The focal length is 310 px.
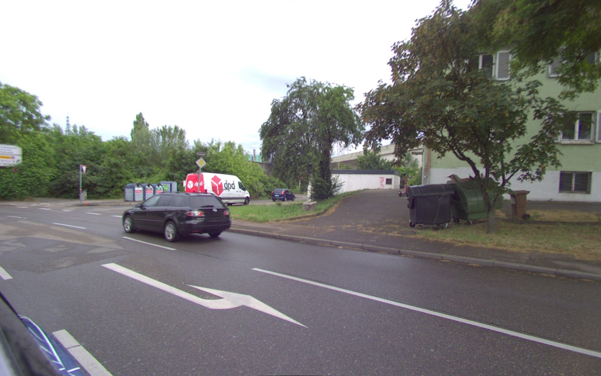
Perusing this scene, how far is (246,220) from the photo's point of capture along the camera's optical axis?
8818 mm

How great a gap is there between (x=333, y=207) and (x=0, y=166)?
29.4m

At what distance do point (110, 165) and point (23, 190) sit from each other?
8.41 m

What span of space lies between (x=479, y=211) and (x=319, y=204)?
27.3 feet

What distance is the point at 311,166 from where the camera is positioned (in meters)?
16.1

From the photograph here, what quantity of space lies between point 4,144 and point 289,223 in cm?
3111

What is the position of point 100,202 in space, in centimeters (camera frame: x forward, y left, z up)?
(3075, 1923, -152)

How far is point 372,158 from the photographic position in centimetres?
4595

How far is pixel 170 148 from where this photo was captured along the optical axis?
44.8 meters

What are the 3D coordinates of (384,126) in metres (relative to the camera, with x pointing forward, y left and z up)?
(8.50, -2.42, 1.60)

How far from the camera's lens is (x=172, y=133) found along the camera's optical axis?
45.5 meters

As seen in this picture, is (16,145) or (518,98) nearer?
(518,98)

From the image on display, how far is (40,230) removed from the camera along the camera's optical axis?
11269mm

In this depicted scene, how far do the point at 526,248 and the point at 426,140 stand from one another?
520 centimetres

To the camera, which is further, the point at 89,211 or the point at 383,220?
the point at 89,211

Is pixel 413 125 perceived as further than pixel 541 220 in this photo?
No

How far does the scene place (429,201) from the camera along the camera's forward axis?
988 cm

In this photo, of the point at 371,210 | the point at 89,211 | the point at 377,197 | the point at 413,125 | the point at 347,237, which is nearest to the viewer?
the point at 413,125

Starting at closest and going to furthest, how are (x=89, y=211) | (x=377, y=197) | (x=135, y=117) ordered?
1. (x=377, y=197)
2. (x=89, y=211)
3. (x=135, y=117)

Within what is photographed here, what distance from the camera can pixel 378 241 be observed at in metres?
8.87

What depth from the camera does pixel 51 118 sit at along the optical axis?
31489 mm

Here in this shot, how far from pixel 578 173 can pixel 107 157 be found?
3934 centimetres

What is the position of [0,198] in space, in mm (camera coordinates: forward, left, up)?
(27184, 25734, -983)
